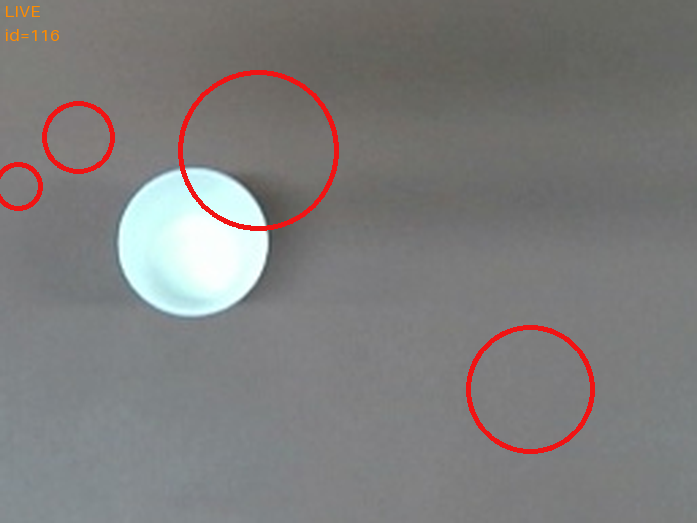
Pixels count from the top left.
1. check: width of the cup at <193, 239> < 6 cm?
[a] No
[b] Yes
a
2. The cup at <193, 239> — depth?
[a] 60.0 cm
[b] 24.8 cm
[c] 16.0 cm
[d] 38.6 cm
a
